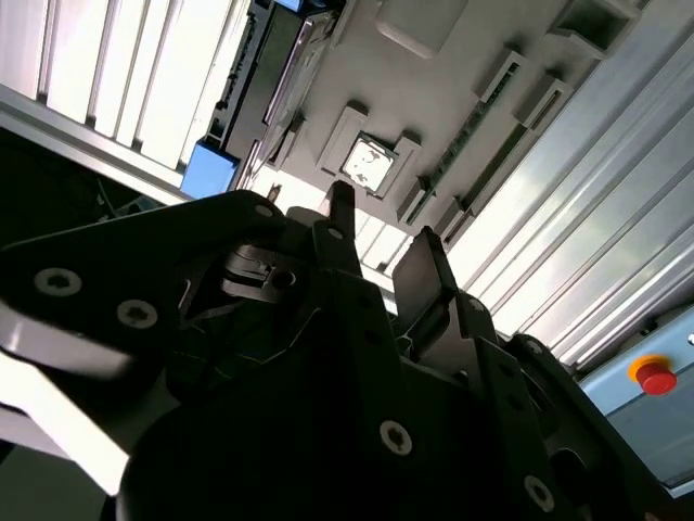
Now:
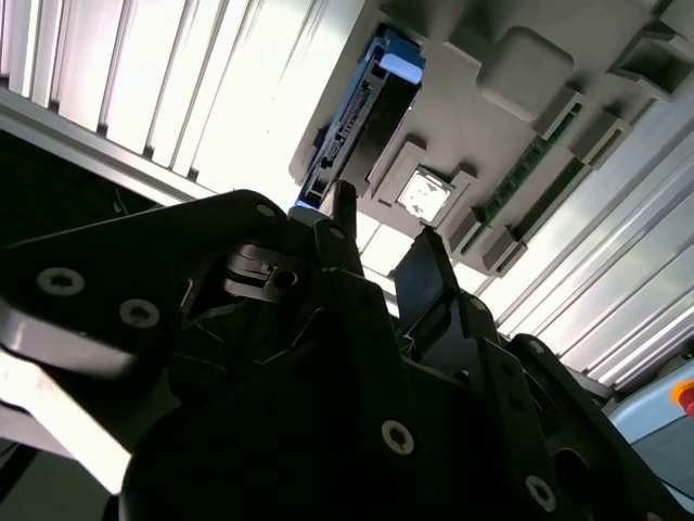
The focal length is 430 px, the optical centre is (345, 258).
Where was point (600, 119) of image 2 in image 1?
[542, 82]
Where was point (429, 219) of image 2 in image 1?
[374, 188]
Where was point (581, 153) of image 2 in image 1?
[523, 117]
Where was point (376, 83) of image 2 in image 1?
[262, 13]
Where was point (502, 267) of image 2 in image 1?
[450, 238]
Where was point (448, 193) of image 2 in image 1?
[391, 161]
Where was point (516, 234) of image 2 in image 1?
[464, 204]
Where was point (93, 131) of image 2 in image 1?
[32, 102]
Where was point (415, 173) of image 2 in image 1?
[358, 140]
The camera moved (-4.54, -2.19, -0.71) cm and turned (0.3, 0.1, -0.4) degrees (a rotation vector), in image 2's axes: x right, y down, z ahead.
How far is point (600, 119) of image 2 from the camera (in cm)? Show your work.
In image 1: (542, 82)
Lens distortion: small
Without the rotation = (542, 82) rotated by (-0.3, -0.1, 0.4) degrees = (542, 86)
Parallax in x = 542 − 600 = -58 px
Pixels from centre = 542 − 345 = 197 px
Depth = (focal length × move right − pixels from centre × move ahead) / parallax = (430 × (-4.54) − 197 × (-0.71)) / (-58) = (-1952.2 − (-139.87)) / (-58) = -1812.33 / (-58) = 31.2 cm
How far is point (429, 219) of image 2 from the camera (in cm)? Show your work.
In image 1: (374, 188)
Lens distortion: small
Without the rotation = (374, 188) rotated by (-0.3, -0.1, 0.4) degrees = (374, 191)
Parallax in x = 374 − 429 = -55 px
Pixels from centre = 374 − 345 = 29 px
Depth = (focal length × move right − pixels from centre × move ahead) / parallax = (430 × (-4.54) − 29 × (-0.71)) / (-55) = (-1952.2 − (-20.59)) / (-55) = -1931.61 / (-55) = 35.1 cm
